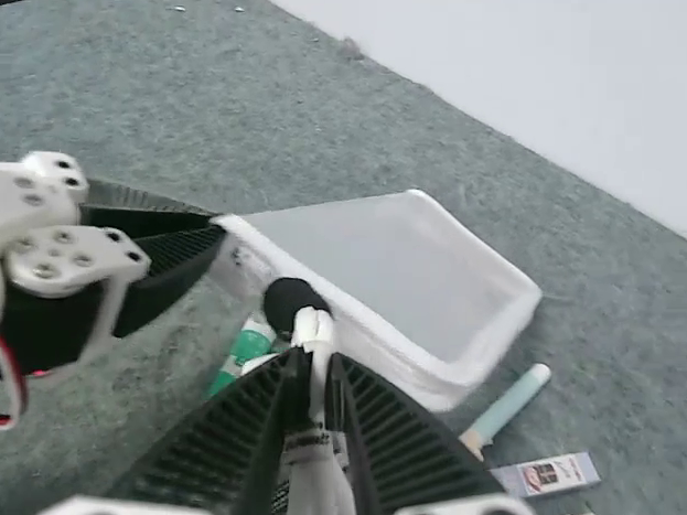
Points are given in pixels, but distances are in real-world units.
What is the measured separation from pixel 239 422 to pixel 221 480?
0.049 feet

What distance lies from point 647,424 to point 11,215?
1.361 ft

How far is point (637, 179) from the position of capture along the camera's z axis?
1.894ft

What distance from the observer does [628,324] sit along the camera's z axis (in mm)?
430

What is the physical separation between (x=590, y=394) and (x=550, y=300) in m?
0.09

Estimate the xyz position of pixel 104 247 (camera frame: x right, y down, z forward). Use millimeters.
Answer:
(-78, -3, 164)

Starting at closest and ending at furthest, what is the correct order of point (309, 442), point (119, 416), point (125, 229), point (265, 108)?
point (309, 442), point (125, 229), point (119, 416), point (265, 108)

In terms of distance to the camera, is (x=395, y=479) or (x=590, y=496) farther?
(x=590, y=496)

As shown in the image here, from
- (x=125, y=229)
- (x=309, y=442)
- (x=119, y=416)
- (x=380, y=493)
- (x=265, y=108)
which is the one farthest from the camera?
(x=265, y=108)

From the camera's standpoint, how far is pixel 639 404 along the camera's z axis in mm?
378

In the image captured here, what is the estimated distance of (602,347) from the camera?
40.8 centimetres

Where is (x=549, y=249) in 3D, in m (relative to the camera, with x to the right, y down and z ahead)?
(0.199, -0.007, 0.478)

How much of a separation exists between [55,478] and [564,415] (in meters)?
0.33

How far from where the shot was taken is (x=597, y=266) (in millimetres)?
472

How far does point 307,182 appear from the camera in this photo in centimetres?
47.7

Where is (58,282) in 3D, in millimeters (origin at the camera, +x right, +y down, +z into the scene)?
(-83, 7, 147)

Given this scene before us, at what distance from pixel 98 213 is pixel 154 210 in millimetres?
25

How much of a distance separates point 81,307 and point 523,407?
0.988 ft

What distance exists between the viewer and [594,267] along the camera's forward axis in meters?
0.47

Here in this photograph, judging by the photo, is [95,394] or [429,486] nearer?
[429,486]

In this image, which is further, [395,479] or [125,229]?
[125,229]

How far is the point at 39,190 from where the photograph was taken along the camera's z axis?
16.5cm

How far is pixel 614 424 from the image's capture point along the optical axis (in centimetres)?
36.2
